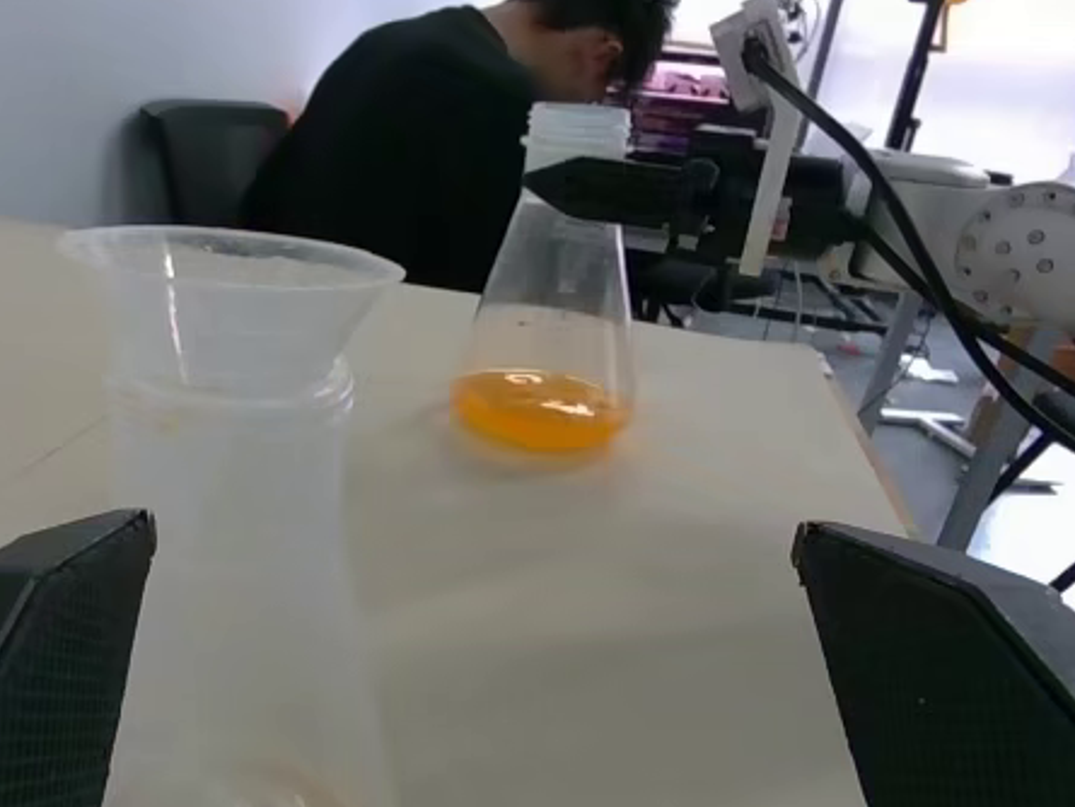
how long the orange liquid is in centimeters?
Approx. 7.9 cm.
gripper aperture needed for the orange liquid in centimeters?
Approx. 3.7 cm.
